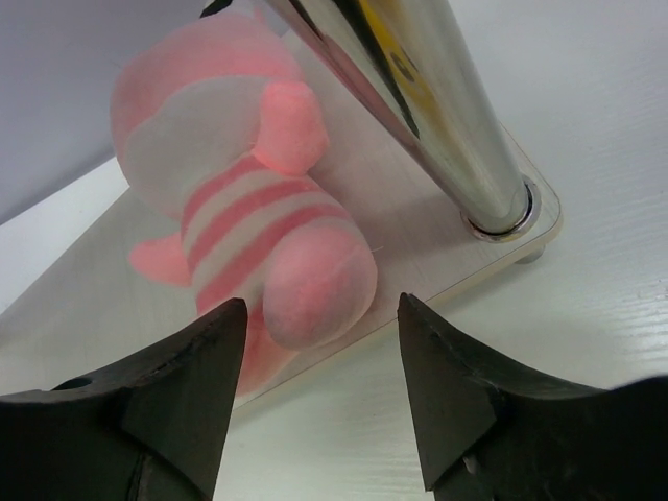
Question: How far does the camera sit from the chrome leg at (449, 116)? (in centimeters) Answer in a sentence.
Answer: The depth is 9.4 centimeters.

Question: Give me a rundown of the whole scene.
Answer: A pink and white plush toy with a striped body is lying on a pale board, next to a shiny metal post fixed near the board's corner. The board sits above a light surface with a faint grain. Two black gripper fingers reach in from the bottom of the view.

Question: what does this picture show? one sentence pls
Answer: A wrist-camera view of a pink and white stuffed toy on a pale board beside a shiny metal post, with black gripper fingers in the foreground.

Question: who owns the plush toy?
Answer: Can't tell who owns it from the photo.

Question: How far is the spot at (215, 287) from where the picture was taken? (in centimeters) Tell me briefly.
Answer: Roughly 16.1 centimeters from the viewpoint.

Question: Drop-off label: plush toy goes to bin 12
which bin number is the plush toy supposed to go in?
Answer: It goes in bin 12.

Question: Is the distance from the camera to the spot at (517, 335) smaller than the distance from the camera to the spot at (338, 17)? (Y/N)
Answer: N

